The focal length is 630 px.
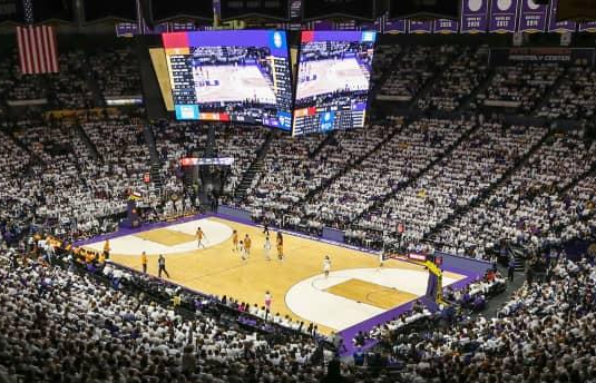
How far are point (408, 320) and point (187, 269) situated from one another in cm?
1125

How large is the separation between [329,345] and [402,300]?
634 centimetres

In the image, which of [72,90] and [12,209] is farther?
[72,90]

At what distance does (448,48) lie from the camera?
45.2m

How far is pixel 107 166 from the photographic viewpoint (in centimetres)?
3966

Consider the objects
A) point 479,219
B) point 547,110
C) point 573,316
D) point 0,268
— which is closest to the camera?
point 573,316

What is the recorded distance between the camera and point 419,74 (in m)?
44.4

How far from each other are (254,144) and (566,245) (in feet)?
71.7

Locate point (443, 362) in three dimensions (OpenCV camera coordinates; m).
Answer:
(3.34, 3.91, 14.78)

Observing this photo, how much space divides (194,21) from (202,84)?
25.4 meters

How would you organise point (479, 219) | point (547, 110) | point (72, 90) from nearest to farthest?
1. point (479, 219)
2. point (547, 110)
3. point (72, 90)

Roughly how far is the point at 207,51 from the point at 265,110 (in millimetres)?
4832

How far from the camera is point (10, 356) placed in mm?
11090

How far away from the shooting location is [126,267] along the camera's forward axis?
28.2m

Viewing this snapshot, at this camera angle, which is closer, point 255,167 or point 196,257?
point 196,257

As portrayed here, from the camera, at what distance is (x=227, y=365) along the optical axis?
13.9m

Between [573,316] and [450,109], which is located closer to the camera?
[573,316]

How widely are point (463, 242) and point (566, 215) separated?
4637 millimetres

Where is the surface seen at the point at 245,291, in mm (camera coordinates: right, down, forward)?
(-2138, 4047, 26074)

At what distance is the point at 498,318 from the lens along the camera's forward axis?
19927 millimetres

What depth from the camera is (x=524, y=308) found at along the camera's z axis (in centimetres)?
2039

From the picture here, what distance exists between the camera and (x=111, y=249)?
31547mm

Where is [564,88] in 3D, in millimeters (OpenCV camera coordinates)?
(16165, -6266, 38267)
